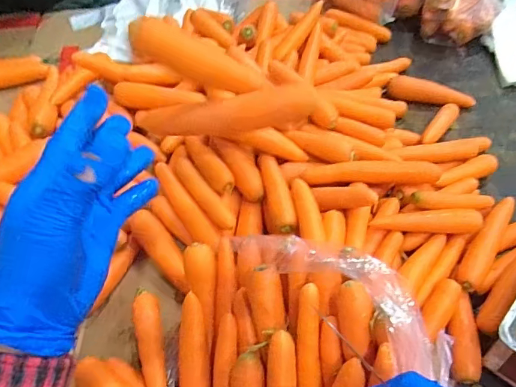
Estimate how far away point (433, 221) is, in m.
0.574
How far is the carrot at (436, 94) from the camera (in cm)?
79.6
